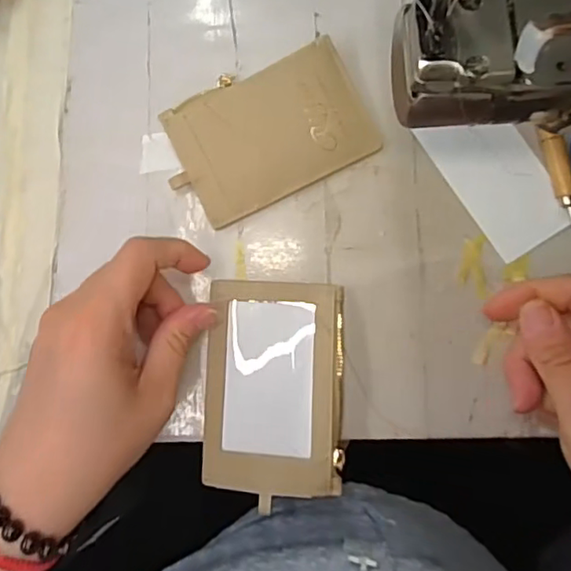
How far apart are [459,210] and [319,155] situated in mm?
87

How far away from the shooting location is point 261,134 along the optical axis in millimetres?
319

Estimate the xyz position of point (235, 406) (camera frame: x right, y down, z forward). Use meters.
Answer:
(-0.029, 0.065, 0.324)

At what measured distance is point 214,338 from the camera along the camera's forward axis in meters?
0.324

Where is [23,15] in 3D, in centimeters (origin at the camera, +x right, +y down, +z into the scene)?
(-16.8, -17.2, 33.0)

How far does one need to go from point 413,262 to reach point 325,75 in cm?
11.9

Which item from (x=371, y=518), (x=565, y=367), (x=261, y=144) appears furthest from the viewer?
(x=371, y=518)

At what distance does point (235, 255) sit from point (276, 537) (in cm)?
19.1

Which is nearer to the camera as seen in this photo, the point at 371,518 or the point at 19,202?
the point at 19,202

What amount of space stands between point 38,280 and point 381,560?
248 mm

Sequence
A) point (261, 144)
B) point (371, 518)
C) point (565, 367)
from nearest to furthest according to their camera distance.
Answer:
point (565, 367)
point (261, 144)
point (371, 518)

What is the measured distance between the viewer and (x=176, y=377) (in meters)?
0.279

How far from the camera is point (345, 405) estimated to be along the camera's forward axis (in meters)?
0.333

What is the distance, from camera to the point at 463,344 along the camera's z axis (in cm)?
33.3

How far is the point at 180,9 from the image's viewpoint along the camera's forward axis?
32.7 centimetres

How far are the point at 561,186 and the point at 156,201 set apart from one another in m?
0.230

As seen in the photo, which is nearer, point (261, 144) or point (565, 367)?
point (565, 367)

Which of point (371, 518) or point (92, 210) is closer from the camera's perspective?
point (92, 210)

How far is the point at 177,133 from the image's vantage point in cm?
31.4

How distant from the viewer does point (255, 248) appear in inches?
12.99

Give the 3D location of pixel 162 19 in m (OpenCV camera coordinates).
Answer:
(-0.076, -0.165, 0.329)

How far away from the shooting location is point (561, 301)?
0.283 metres

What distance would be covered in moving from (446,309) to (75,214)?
0.729 feet
